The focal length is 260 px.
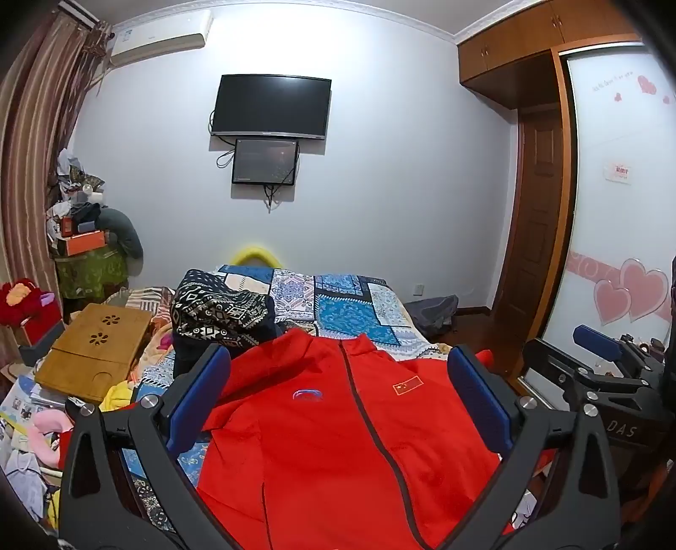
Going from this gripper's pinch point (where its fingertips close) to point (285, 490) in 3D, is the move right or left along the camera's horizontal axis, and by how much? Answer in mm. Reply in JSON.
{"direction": "left", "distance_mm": 64}

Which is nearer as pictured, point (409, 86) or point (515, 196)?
point (409, 86)

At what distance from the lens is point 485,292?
2230 mm

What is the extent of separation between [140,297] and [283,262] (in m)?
0.96

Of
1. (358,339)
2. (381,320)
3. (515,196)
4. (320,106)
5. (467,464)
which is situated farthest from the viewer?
(515,196)

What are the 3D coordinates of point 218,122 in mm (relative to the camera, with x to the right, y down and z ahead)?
(-736, -919, 1265)

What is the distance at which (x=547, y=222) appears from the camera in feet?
5.00

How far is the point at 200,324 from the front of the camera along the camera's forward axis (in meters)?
0.41

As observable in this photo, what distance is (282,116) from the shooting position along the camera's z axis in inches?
53.16

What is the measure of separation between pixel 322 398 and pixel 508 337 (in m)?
2.04

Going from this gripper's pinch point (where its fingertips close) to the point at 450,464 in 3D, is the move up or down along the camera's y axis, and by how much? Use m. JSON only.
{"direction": "down", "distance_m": 0.233}

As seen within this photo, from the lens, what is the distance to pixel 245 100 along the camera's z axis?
126.0 centimetres

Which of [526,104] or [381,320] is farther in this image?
[526,104]

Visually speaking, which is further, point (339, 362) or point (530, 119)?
point (530, 119)

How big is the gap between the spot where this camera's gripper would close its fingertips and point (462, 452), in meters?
0.33

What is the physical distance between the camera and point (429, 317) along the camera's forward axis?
1.73m

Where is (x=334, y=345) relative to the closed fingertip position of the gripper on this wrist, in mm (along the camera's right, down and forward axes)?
(-11, 145, 494)

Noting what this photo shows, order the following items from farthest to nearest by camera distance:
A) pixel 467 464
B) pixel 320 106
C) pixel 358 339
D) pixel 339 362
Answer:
pixel 320 106 → pixel 358 339 → pixel 339 362 → pixel 467 464

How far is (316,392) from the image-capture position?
1.552 ft

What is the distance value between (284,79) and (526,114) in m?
2.07

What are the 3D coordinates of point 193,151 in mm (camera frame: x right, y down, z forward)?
(-930, -775, 1336)

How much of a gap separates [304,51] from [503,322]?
2703mm

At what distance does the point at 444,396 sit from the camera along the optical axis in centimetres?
42.5

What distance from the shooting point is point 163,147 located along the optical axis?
1.27 meters

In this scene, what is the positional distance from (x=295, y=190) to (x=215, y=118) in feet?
2.35

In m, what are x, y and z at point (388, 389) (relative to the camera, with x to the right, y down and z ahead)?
(0.102, 0.241, 0.492)

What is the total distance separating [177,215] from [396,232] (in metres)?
1.52
